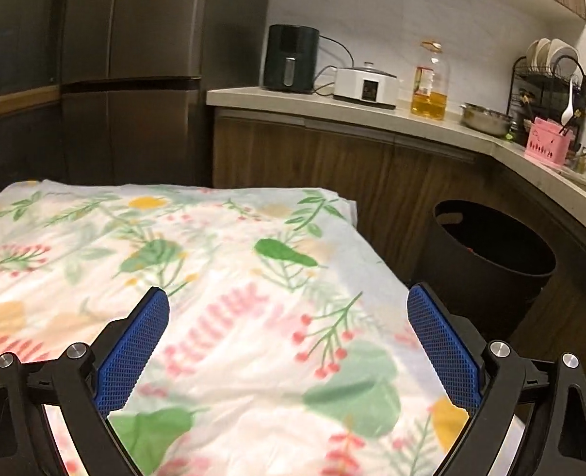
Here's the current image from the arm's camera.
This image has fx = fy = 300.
distance camera to the spot at pixel (504, 62) ... 100 cm
the spot at pixel (92, 172) distance from viewpoint ... 100 cm
nearer to lens (the spot at pixel (333, 109) / the spot at pixel (488, 268)) ... the spot at pixel (488, 268)
